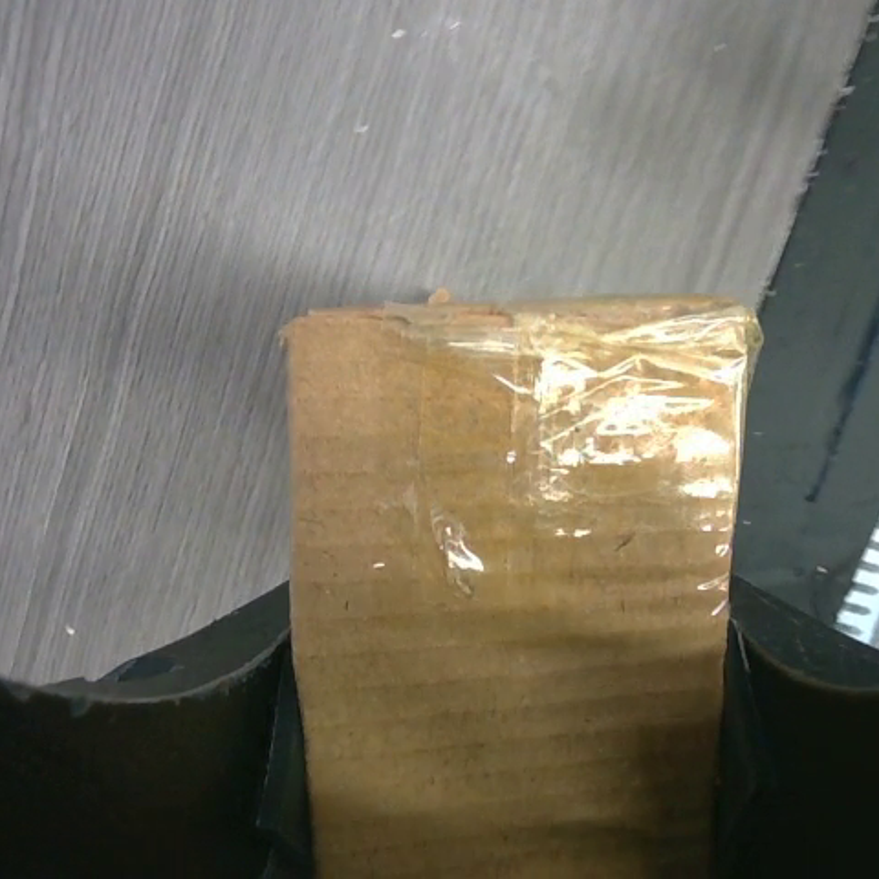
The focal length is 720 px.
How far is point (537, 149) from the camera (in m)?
0.266
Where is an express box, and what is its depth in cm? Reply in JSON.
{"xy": [511, 495], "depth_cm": 7.9}
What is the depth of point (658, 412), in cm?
8.1
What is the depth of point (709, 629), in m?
0.084
